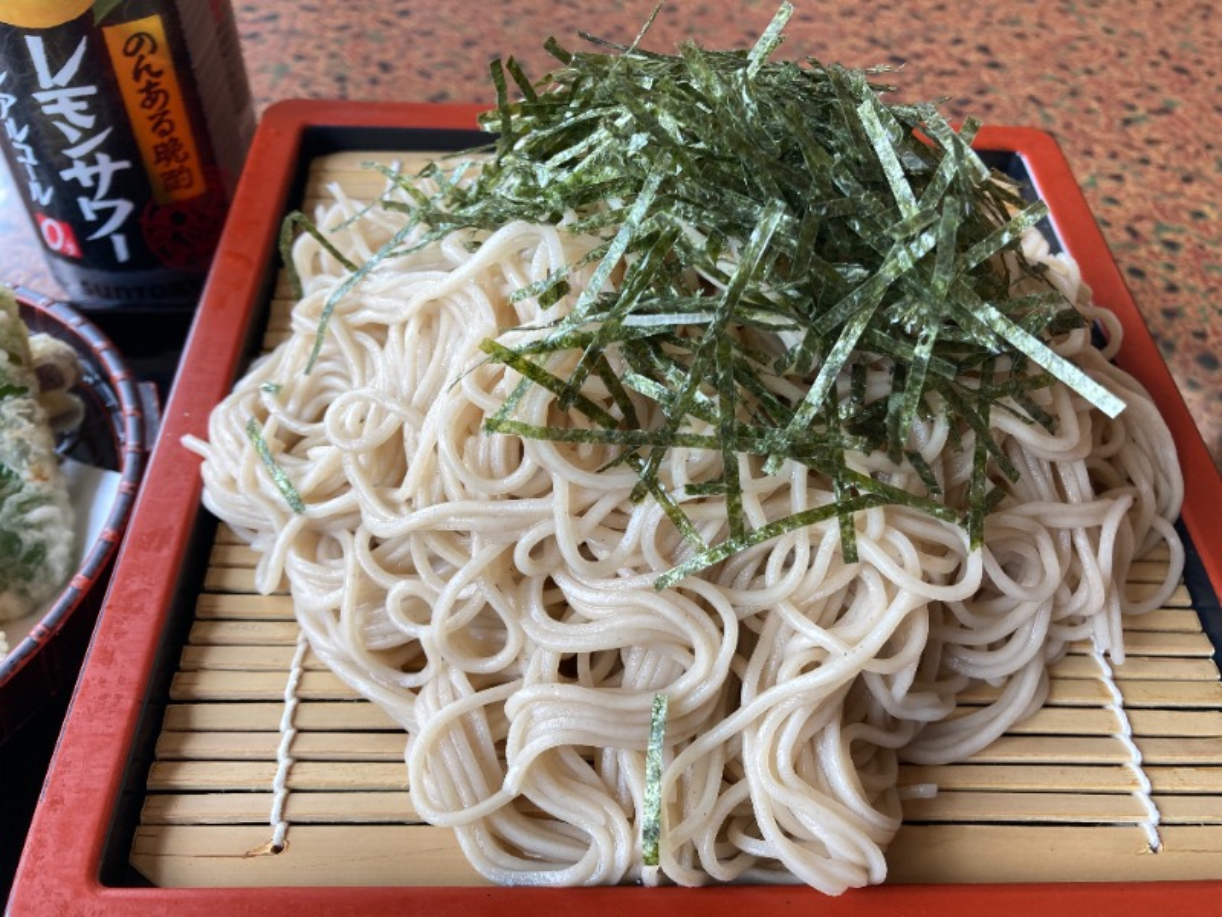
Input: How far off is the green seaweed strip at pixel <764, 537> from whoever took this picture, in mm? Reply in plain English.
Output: The depth of the green seaweed strip at pixel <764, 537> is 280 mm.
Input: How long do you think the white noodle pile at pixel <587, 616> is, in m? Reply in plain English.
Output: End to end, the white noodle pile at pixel <587, 616> spans about 0.175 m.
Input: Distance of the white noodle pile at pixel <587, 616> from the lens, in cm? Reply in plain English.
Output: The white noodle pile at pixel <587, 616> lies at roughly 29.5 cm from the camera.
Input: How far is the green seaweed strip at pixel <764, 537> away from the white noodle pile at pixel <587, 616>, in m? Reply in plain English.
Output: The white noodle pile at pixel <587, 616> lies at a distance from the green seaweed strip at pixel <764, 537> of about 0.038 m.
